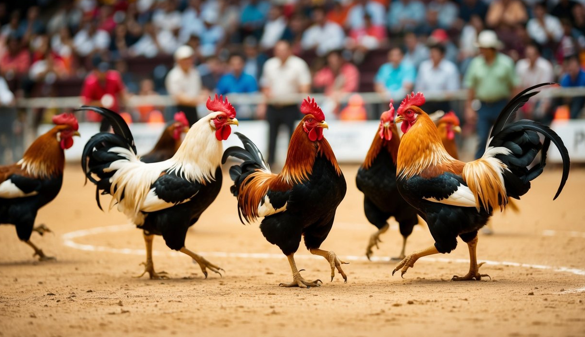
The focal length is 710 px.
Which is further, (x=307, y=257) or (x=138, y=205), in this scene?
(x=307, y=257)

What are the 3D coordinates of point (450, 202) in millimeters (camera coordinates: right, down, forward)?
(1353, 290, 6049)

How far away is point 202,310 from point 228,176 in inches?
360

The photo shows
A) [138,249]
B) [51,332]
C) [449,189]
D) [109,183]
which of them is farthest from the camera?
[138,249]

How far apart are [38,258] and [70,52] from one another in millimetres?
13433

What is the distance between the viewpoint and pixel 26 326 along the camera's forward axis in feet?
16.4

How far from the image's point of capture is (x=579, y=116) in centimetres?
1381

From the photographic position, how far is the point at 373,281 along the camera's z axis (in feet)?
21.4

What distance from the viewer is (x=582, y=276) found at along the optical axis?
21.3ft

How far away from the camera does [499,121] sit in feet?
20.6

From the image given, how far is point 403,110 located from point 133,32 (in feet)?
50.9

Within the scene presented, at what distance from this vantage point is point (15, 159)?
51.8 ft

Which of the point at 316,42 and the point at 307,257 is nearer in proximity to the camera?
the point at 307,257

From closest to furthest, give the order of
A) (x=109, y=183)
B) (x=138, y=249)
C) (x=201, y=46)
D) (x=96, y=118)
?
(x=109, y=183), (x=138, y=249), (x=96, y=118), (x=201, y=46)

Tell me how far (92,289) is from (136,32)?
1532 cm

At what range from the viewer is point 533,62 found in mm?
13755

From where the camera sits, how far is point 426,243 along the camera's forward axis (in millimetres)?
8781

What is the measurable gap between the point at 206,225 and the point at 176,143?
2067 mm

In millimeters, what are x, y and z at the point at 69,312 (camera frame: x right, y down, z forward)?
(-1696, 1096, 5381)

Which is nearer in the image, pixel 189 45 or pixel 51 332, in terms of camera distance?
pixel 51 332

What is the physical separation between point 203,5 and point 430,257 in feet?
47.1

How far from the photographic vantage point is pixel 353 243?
9117mm

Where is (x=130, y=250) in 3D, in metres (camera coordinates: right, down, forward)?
(-2.04, 1.04, 8.93)
